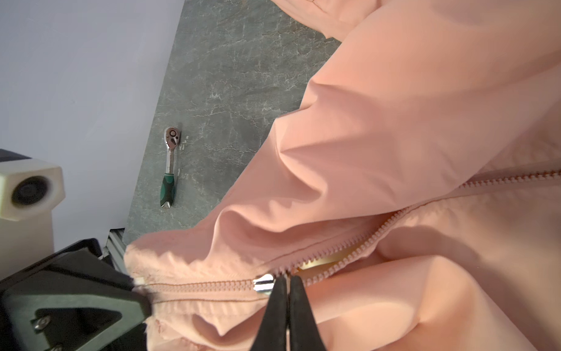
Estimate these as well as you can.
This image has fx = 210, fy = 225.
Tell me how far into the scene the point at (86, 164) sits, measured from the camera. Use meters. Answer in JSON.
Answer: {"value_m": 0.475}
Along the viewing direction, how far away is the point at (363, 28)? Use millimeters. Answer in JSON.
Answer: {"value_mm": 167}
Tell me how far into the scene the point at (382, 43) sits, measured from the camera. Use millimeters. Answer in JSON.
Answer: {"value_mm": 160}
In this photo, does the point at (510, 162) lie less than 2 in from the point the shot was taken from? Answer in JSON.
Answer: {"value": false}
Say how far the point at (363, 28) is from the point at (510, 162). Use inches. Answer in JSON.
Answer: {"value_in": 5.5}
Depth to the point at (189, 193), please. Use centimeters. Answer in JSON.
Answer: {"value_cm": 40.1}
